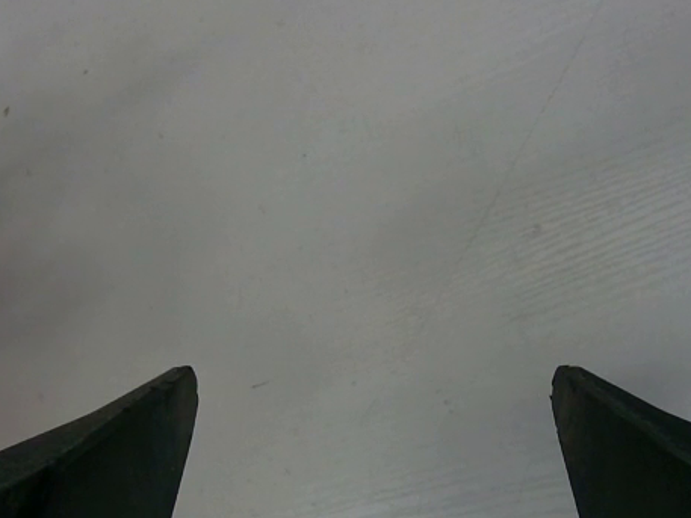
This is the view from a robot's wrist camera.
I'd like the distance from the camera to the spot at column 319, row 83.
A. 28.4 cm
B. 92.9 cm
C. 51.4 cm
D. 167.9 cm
A
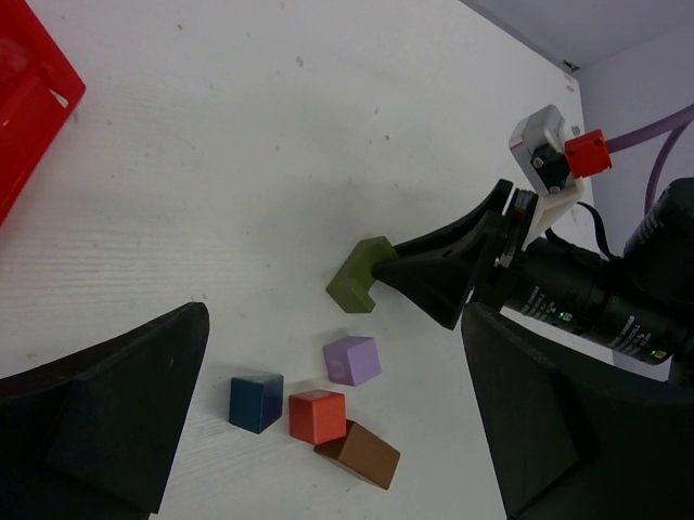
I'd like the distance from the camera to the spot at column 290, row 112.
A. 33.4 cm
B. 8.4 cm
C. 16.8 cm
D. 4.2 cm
A
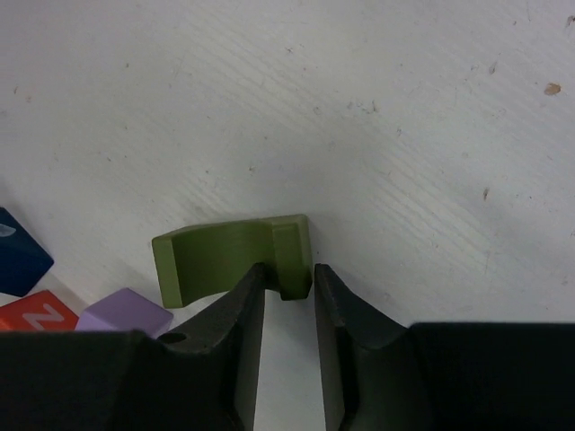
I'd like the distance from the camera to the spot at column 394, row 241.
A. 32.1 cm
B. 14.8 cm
B
